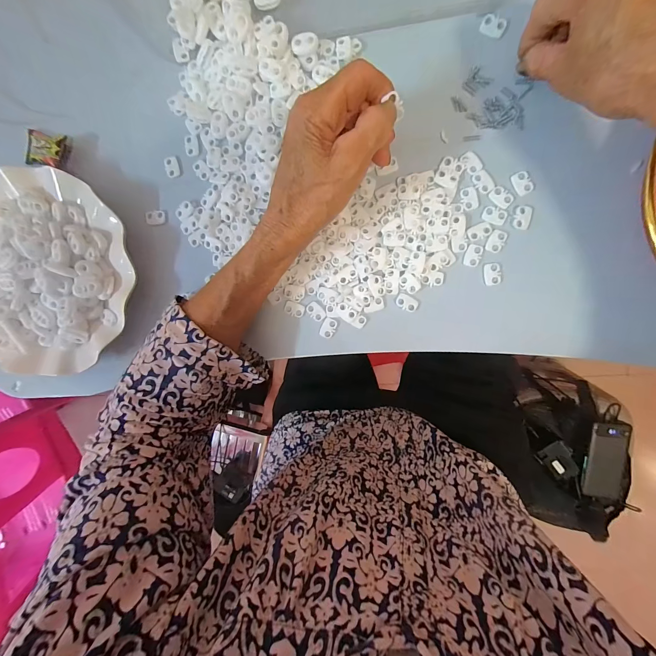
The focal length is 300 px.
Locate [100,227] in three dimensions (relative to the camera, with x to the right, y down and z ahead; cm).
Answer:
(-20.6, -9.1, 27.3)

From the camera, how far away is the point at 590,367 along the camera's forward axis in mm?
985

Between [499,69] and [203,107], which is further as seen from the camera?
[203,107]

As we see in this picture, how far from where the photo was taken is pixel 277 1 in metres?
0.246

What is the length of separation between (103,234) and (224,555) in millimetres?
284

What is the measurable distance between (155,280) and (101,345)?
7.5 centimetres

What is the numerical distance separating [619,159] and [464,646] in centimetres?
34.3

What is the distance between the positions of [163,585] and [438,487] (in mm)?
236

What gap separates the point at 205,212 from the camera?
0.276m

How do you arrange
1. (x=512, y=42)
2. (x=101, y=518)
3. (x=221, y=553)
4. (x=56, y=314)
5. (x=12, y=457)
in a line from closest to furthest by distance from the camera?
1. (x=101, y=518)
2. (x=221, y=553)
3. (x=512, y=42)
4. (x=56, y=314)
5. (x=12, y=457)

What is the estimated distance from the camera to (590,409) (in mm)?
608

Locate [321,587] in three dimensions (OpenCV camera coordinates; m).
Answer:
(-0.004, 0.169, 0.195)

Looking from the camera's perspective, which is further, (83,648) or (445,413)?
(445,413)

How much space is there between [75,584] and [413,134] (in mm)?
372

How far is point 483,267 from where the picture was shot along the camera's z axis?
250 mm

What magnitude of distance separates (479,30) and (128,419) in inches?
16.15

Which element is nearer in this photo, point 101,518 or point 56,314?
point 101,518

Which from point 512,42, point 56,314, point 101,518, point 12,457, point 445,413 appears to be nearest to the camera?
point 101,518

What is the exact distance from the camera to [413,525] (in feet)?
0.826

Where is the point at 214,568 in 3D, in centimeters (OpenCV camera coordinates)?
(-7.5, 15.8, 19.8)

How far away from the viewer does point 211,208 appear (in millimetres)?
273

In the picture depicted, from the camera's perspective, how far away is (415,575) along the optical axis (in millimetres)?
209

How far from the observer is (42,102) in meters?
0.289
